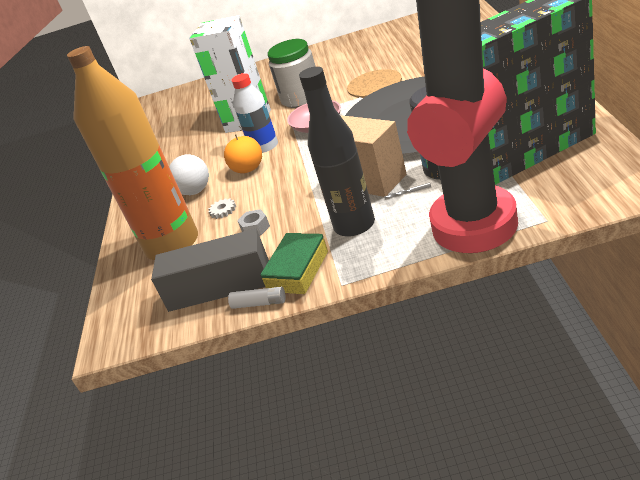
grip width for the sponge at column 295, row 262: 6.2 centimeters
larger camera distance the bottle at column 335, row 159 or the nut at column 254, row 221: the nut
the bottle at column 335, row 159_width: 5.9 centimeters
